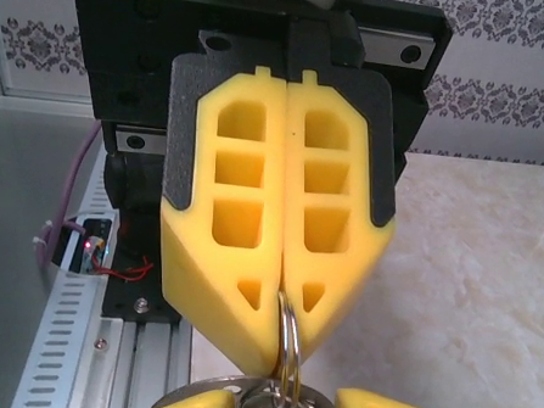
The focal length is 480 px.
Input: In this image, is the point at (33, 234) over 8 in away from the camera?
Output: Yes.
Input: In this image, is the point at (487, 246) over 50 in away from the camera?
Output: No.
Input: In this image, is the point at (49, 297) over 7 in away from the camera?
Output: Yes.
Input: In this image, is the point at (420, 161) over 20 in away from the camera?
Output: Yes.
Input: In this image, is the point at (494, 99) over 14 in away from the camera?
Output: Yes.
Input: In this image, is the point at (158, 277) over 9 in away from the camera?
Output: Yes.
